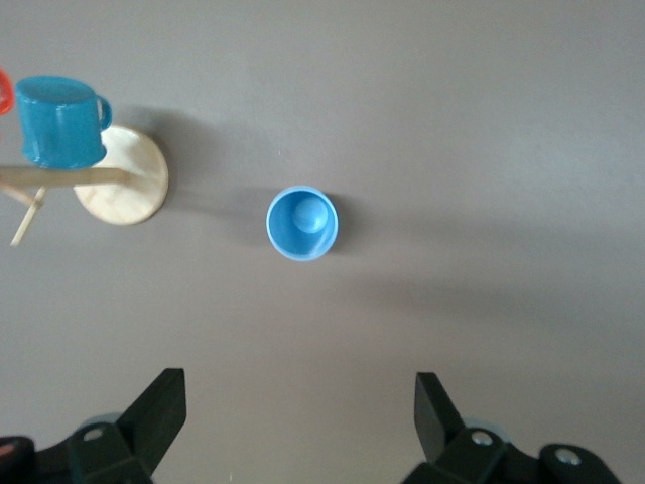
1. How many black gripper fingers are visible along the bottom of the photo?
Two
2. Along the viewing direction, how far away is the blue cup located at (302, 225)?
52.7 centimeters
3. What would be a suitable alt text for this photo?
A robot gripper's view of a small blue cup on a grey surface, with a wooden rack holding mugs at the left.
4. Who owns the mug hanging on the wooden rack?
I can't tell from the photo who owns that mug.
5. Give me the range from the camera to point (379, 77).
49.0 centimeters
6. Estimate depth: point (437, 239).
52.5 centimeters
